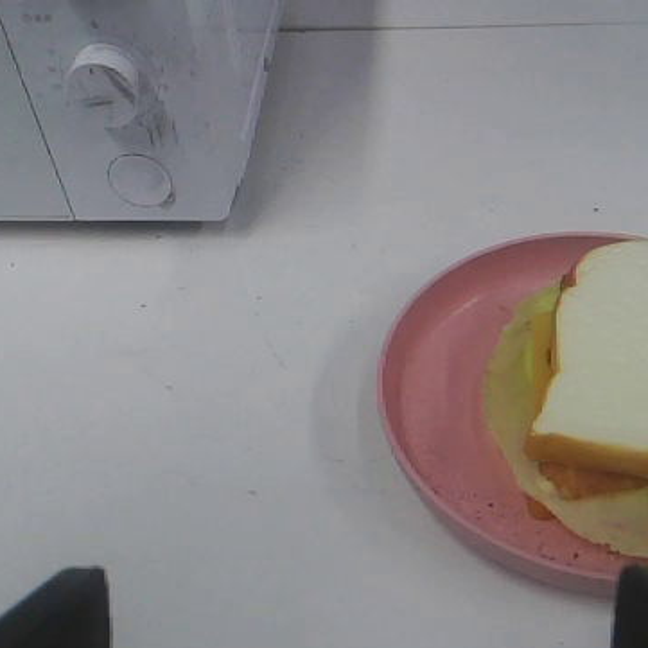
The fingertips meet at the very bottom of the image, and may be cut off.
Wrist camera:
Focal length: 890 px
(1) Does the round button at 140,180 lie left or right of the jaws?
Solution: left
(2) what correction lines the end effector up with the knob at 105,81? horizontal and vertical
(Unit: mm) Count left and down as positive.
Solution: [+118, -58]
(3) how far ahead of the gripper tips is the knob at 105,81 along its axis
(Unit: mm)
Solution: 366
